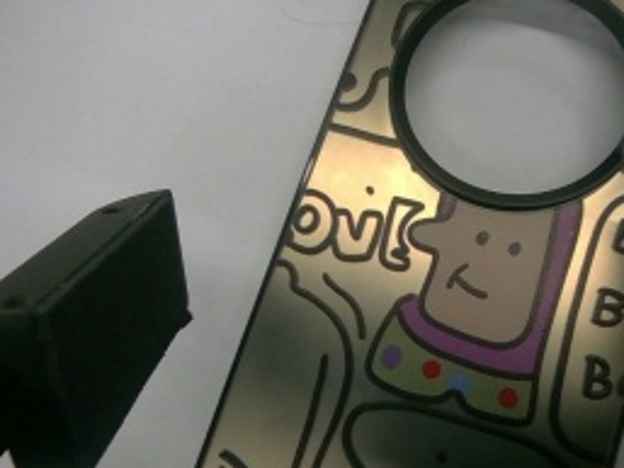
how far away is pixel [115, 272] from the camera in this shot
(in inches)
Roughly 2.8in
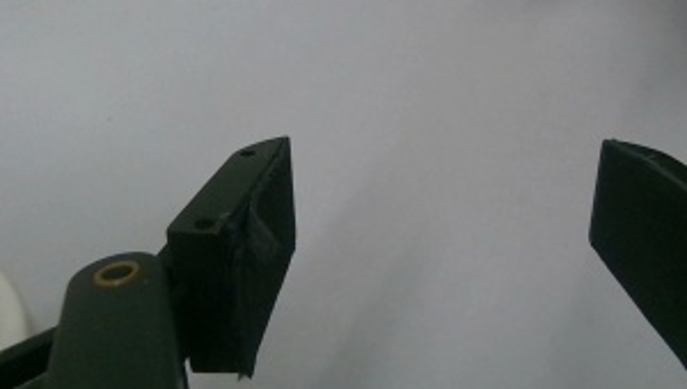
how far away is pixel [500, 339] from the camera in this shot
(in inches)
Roughly 6.7in
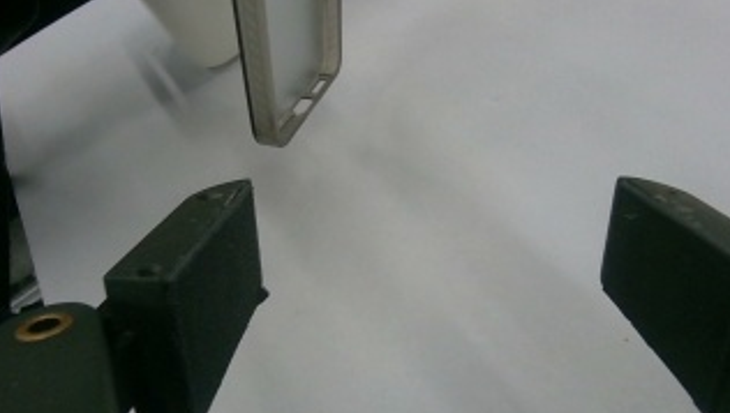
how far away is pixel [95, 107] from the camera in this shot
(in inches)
Roughly 14.9in
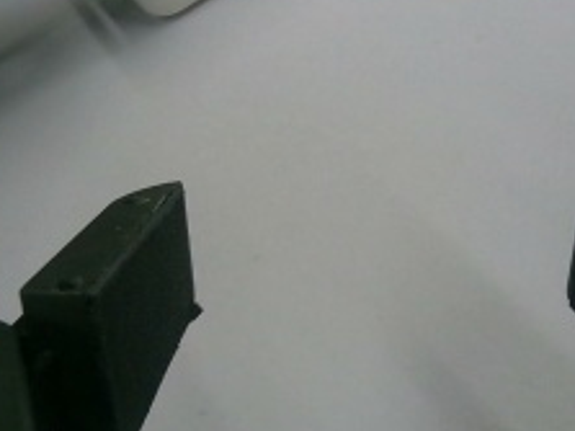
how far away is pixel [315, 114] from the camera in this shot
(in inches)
Roughly 10.3in
